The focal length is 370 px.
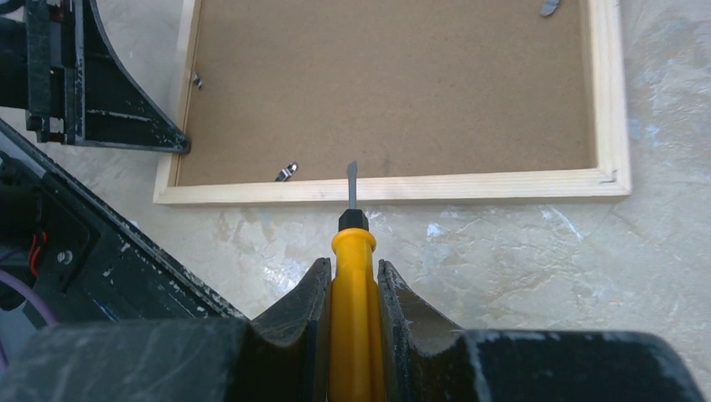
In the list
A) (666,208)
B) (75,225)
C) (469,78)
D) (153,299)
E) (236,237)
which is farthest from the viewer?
(75,225)

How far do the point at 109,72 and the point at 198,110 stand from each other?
72 millimetres

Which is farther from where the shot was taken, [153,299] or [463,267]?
[153,299]

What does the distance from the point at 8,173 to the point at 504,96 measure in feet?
1.74

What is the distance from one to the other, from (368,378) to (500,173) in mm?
183

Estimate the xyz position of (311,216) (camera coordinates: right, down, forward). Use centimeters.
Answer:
(-3.7, 0.8, 26.9)

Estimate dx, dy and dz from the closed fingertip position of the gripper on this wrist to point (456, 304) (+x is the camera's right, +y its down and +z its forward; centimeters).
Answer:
(5.9, 3.4, 7.4)

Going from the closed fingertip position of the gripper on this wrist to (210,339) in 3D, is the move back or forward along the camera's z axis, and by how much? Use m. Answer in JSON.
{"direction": "back", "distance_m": 0.115}

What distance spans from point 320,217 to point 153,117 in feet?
0.51

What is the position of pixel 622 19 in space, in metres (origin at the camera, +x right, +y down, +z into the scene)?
(0.155, -0.111, 0.215)

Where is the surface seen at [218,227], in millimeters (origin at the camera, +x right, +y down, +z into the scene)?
(-118, 17, 299)

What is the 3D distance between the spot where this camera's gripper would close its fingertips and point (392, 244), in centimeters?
9.7

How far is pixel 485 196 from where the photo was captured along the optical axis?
8.24 inches

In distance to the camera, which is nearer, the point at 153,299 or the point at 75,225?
the point at 153,299

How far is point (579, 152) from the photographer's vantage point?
0.20 metres

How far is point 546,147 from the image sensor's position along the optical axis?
0.21 metres

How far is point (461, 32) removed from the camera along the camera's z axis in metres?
0.24

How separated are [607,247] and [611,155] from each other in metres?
0.05

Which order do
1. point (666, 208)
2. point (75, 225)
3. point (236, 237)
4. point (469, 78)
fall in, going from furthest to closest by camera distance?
point (75, 225) > point (236, 237) > point (469, 78) > point (666, 208)

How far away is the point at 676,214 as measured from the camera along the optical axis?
0.623 ft

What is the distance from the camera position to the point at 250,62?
301 mm

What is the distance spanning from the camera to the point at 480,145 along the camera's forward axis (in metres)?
0.22

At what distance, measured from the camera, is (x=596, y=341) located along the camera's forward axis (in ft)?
0.11

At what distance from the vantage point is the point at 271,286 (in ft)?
0.89

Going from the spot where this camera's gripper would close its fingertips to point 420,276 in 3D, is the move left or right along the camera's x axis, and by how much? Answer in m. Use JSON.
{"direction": "right", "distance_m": 0.039}

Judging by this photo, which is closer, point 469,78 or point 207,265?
point 469,78
